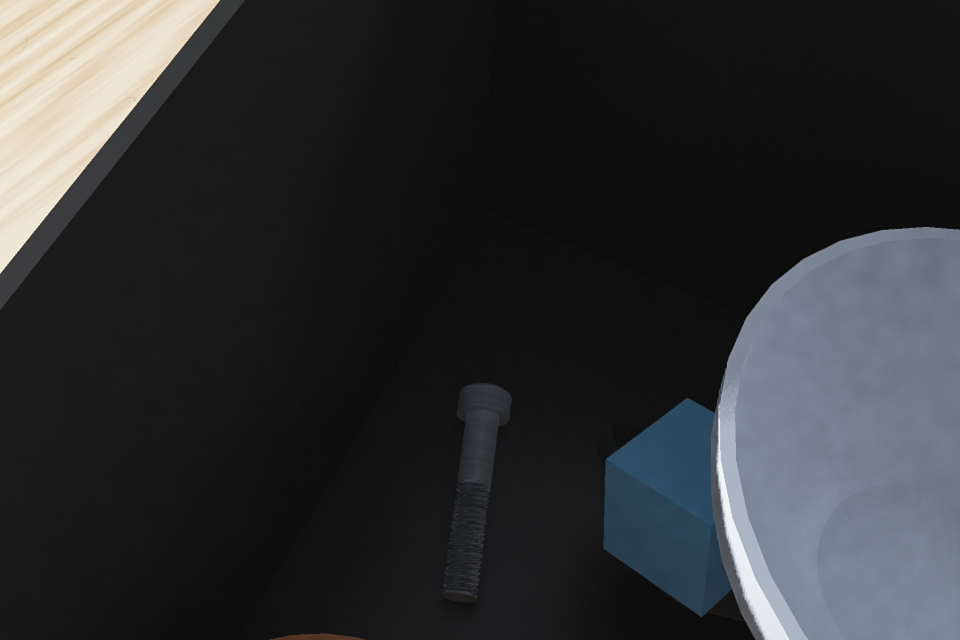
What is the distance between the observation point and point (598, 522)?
39.1 cm

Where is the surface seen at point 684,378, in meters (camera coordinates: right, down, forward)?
(0.075, 0.021, 0.417)

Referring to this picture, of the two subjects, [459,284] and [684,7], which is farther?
[459,284]

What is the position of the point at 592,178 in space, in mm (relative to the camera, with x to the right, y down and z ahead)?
(40, -50, 403)

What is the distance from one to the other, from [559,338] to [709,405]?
0.197 feet

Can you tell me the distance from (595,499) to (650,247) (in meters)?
0.10

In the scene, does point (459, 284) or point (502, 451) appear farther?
point (459, 284)

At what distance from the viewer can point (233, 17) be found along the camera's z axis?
213mm

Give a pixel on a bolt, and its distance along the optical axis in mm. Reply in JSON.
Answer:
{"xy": [473, 486], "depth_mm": 382}

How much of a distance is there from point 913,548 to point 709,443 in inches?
1.98

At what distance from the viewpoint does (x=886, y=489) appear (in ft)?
0.86

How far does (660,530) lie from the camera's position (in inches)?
10.17

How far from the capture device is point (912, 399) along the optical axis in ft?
0.88

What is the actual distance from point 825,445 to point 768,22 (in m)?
0.12

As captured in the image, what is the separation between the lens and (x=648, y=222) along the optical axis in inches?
16.10

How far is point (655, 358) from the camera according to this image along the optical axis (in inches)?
16.58

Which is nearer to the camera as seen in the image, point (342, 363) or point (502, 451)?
point (342, 363)

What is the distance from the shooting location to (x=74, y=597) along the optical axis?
0.813 feet
